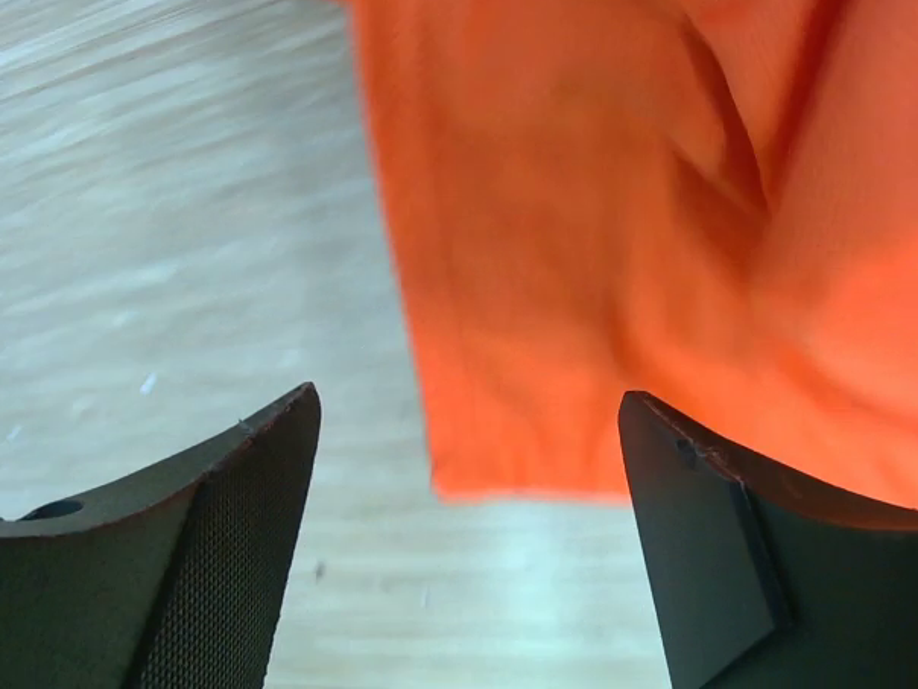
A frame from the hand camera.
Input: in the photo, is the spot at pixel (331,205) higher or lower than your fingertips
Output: Higher.
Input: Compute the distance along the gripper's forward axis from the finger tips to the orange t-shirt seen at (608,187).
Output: Approx. 3.5 cm.
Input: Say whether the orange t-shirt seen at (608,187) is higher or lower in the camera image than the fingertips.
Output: Higher.
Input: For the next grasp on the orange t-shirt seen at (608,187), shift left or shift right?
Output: Right!
